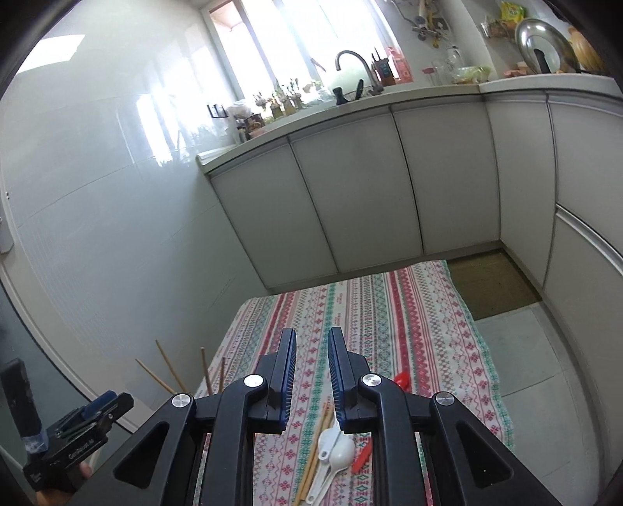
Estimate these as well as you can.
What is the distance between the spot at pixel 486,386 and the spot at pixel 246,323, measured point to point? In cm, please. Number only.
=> 59.8
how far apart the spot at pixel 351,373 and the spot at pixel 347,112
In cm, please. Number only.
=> 89.5
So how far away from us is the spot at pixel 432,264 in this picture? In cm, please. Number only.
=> 57.5
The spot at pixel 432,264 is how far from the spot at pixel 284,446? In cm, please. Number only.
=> 53.9
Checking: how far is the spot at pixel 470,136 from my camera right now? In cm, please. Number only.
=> 67.3
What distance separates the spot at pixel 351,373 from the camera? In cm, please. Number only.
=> 7.8
